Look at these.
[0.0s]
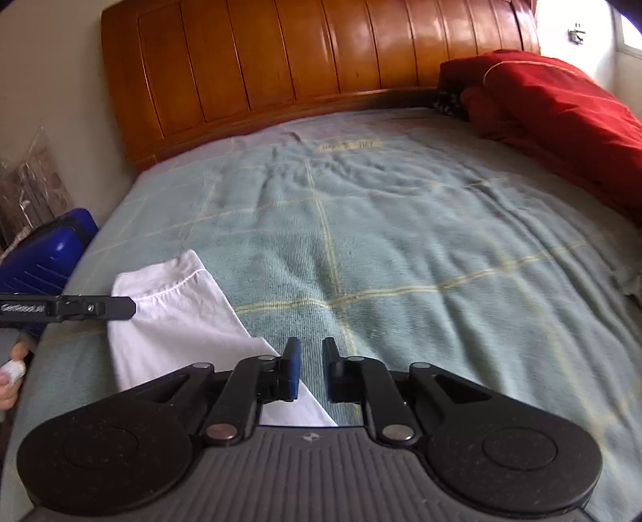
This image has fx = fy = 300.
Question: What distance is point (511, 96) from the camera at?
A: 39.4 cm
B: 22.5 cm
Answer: A

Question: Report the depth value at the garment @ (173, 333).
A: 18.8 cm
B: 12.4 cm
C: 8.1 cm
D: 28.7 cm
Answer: A

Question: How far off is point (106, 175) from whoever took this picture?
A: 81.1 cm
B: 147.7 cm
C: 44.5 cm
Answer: A

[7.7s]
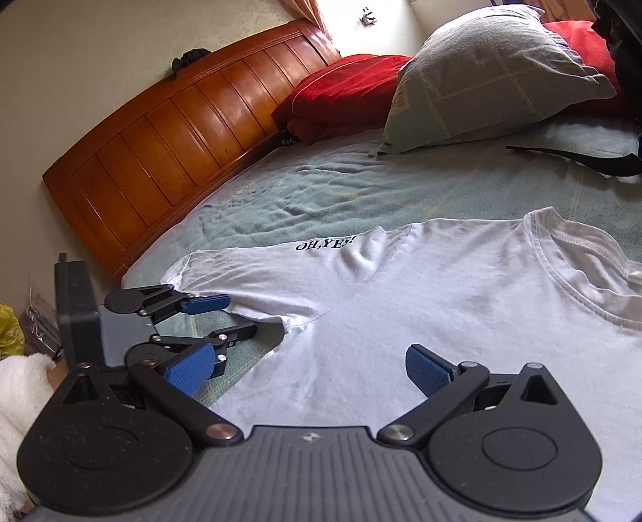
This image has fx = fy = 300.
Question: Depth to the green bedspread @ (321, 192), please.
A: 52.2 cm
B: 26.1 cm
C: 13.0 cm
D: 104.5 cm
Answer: A

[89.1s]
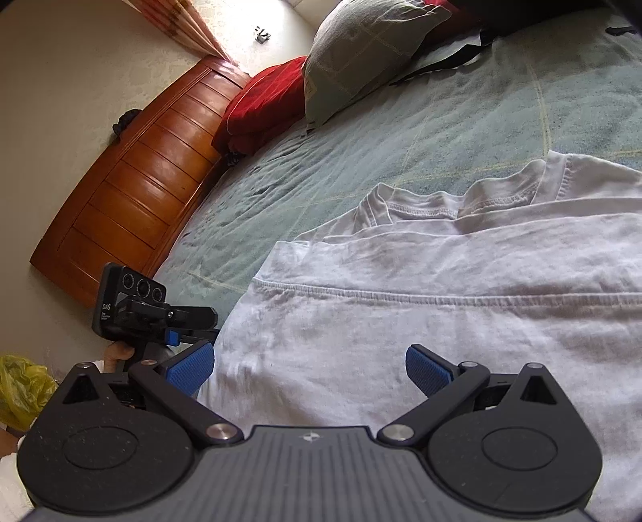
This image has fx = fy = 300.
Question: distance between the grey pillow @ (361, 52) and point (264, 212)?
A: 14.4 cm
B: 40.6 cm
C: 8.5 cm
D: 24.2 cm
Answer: B

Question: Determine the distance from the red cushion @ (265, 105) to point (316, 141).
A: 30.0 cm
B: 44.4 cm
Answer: B

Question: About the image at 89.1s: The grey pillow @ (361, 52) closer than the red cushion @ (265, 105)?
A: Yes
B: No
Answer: A

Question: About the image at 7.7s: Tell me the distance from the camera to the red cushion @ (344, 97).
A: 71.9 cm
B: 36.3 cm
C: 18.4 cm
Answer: A

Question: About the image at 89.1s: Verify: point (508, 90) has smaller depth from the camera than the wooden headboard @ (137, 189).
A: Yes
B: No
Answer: A

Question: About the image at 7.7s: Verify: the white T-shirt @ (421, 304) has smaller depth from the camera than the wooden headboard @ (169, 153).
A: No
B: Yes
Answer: B

